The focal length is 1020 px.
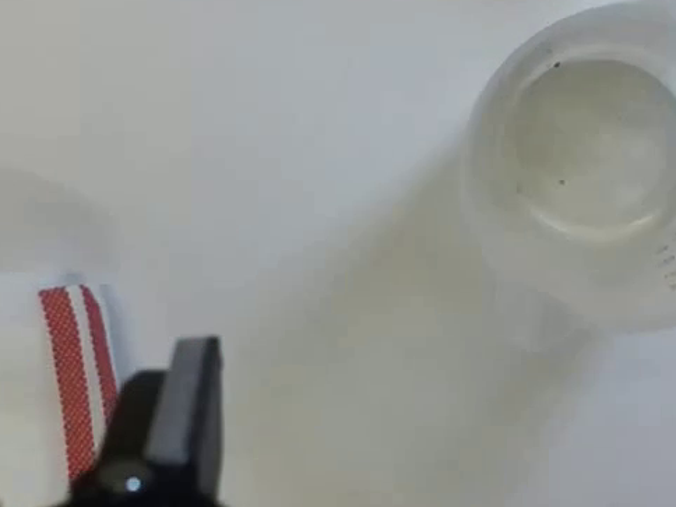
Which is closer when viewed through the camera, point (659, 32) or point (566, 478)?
point (659, 32)

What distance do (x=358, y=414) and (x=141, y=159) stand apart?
12.3cm

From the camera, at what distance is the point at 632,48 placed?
1.110 ft

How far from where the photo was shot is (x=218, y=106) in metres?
0.368

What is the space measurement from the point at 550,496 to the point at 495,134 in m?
0.131

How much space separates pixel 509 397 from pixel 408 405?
0.036 metres

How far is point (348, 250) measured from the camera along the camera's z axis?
36.8cm

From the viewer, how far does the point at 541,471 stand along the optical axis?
36.9 centimetres

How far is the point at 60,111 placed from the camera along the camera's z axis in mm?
380

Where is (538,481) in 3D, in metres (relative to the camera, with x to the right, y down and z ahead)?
(0.072, 0.082, 0.369)

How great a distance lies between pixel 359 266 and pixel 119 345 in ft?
0.328

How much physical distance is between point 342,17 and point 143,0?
73 millimetres

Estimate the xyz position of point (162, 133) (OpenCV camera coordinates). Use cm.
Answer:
(-6.4, -4.4, 37.4)

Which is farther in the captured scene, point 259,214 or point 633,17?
point 259,214

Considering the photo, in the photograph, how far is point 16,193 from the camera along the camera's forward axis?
15.32 inches

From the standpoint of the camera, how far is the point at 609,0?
13.30 inches

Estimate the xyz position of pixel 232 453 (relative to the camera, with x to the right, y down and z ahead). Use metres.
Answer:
(-0.041, 0.077, 0.390)

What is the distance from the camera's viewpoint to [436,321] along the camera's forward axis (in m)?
0.367

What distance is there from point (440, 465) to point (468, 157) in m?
0.113

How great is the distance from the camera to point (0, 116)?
385 millimetres

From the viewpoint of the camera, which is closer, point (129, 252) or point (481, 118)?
point (481, 118)
